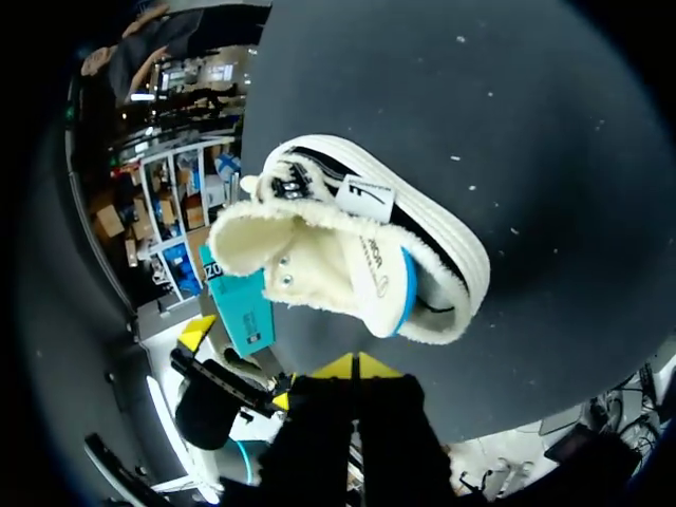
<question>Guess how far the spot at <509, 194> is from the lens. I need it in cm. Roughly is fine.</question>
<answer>Around 11 cm.</answer>
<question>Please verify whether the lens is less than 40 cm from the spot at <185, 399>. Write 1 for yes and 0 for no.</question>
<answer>1</answer>
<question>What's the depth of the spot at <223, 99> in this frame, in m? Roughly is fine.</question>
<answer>About 1.84 m from the camera.</answer>
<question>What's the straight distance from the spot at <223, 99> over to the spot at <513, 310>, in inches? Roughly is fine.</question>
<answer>About 130 in apart.</answer>
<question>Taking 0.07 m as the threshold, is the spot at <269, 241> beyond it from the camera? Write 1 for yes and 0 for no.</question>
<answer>1</answer>
